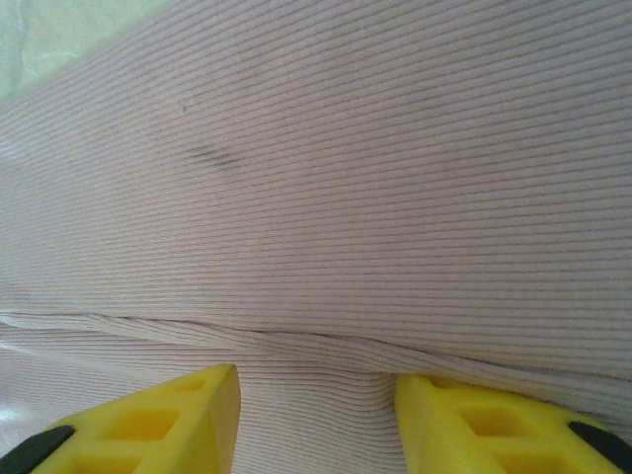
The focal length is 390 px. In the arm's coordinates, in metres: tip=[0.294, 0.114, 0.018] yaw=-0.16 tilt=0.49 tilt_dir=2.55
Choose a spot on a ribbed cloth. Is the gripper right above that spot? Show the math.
Ribbed cloth: pixel (345, 178)
Spot straight below the gripper: (329, 368)
Error right in the picture: about 0.003 m
Error up in the picture: about 0.049 m
Picture right, in the arm's axes = (cos(yaw), sin(yaw)) = (cos(-0.16), sin(-0.16)) = (0.987, -0.159)
Picture up, in the arm's axes = (-sin(yaw), cos(yaw)) = (0.159, 0.987)
Move = error right * picture right + error up * picture up = 0.003 * (0.987, -0.159) + 0.049 * (0.159, 0.987) = (0.011, 0.048) m
Goal = tip + move = (0.294, 0.114) + (0.011, 0.048) = (0.305, 0.162) m
Length of the move = sqrt(0.011^2 + 0.048^2) = 0.049 m
Lined up (within 0.02 m)? 0.049 >= 0.02, so no
